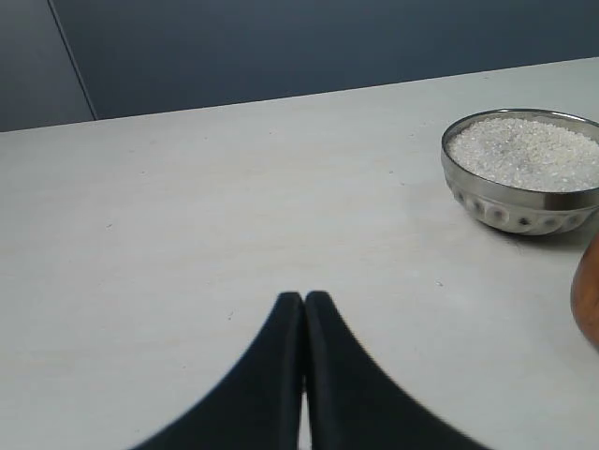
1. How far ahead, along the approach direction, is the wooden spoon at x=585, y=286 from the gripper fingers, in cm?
13.7 cm.
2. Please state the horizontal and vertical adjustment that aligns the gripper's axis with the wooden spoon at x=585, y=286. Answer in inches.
The sideways and vertical offset from the gripper's axis to the wooden spoon at x=585, y=286 is 6.5 in to the right and 2.7 in down.
